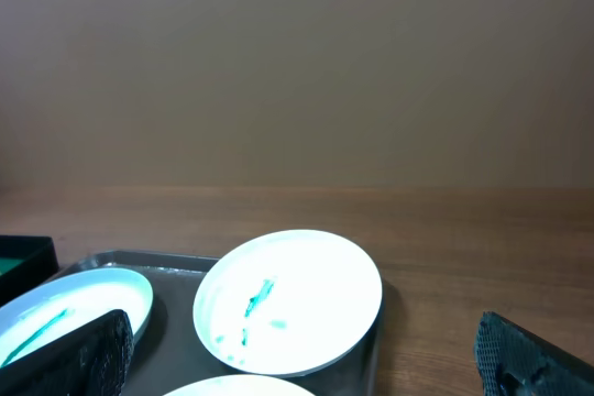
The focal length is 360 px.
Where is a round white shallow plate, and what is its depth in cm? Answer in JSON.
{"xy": [288, 298], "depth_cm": 36.5}
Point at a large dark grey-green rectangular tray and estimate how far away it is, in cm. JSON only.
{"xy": [173, 362], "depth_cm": 32.1}
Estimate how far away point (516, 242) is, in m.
0.433
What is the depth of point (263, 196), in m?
0.640
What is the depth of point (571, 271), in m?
0.378
